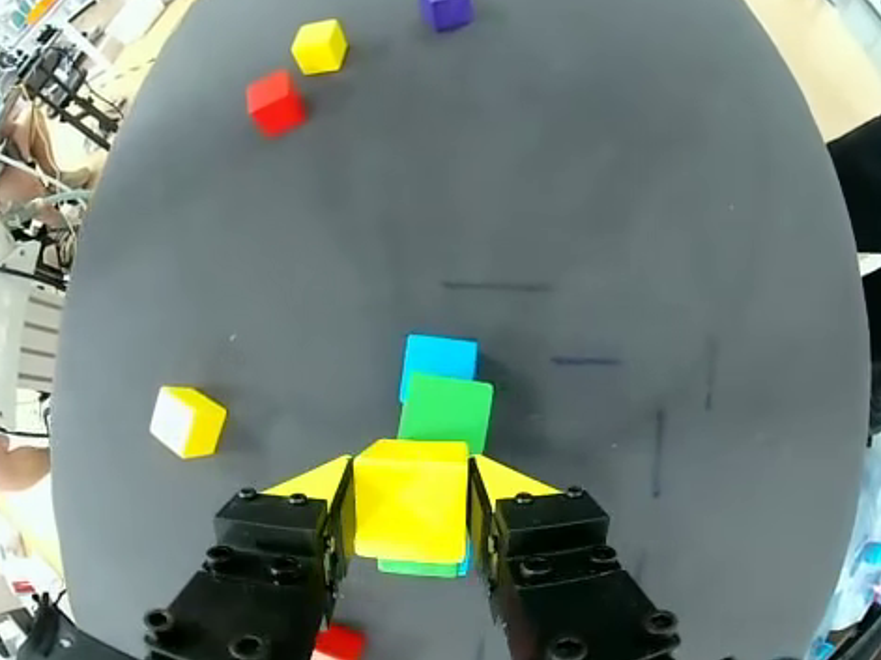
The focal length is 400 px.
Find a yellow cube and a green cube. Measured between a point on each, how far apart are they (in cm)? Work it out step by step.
Yellow cube: pixel (320, 45), depth ≈ 22.2 cm
Green cube: pixel (444, 406), depth ≈ 13.4 cm
Difference across the image ≈ 23.4 cm
Depth difference = 22.2 − 13.4 = 8.8 cm
Total distance = √(difference across the image² + depth difference²) = √(23.4² + 8.8²) = 25.0 cm
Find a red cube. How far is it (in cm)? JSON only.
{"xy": [274, 101], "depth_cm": 21.4}
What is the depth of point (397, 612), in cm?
17.1
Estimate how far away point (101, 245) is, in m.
0.253
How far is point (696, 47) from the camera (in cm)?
21.3
